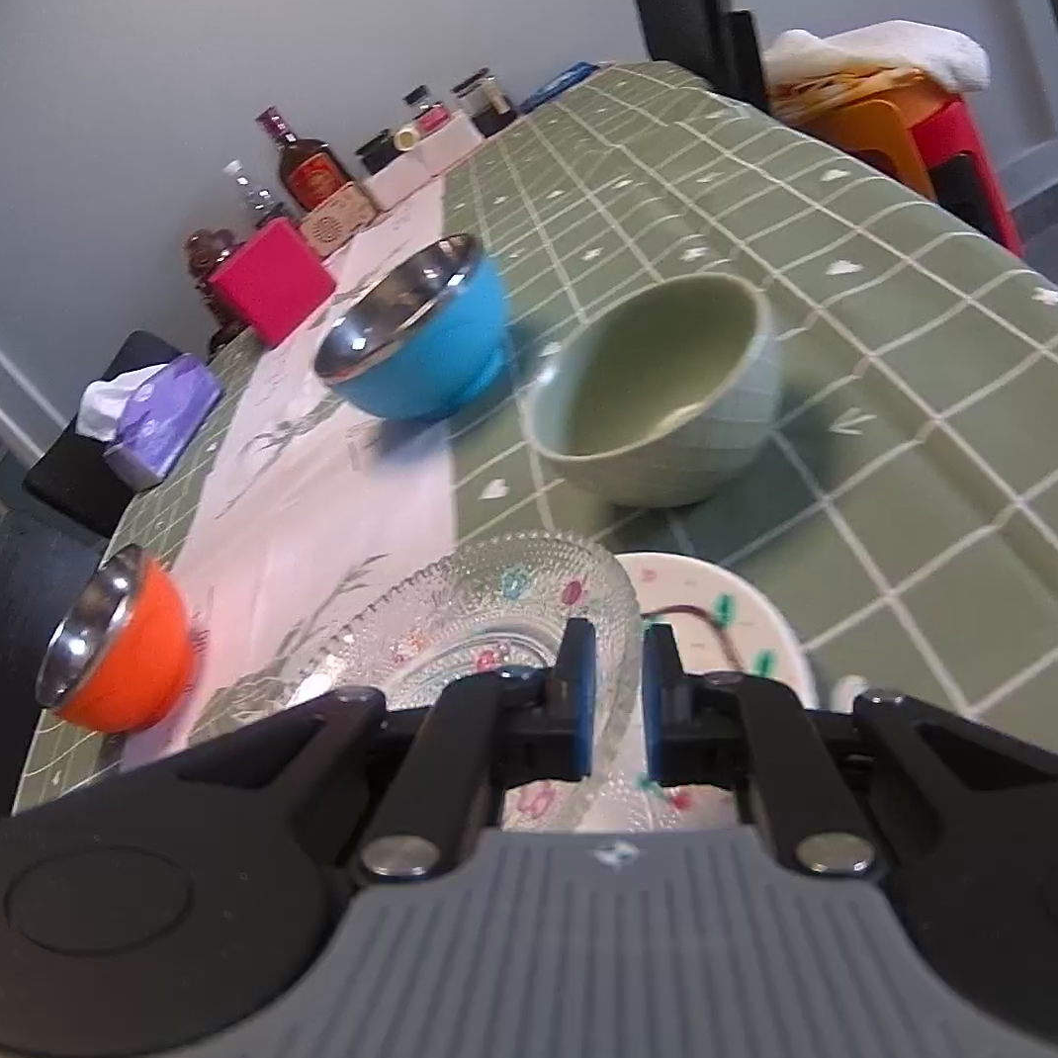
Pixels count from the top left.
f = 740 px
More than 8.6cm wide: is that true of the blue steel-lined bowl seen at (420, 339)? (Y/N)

Y

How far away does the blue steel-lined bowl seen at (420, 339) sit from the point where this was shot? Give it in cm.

Approximately 39cm

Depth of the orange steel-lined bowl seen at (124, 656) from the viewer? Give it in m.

Approximately 0.35m

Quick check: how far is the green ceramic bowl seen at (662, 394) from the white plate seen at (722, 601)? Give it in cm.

Approximately 12cm

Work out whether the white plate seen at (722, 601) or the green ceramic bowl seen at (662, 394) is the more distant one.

The green ceramic bowl

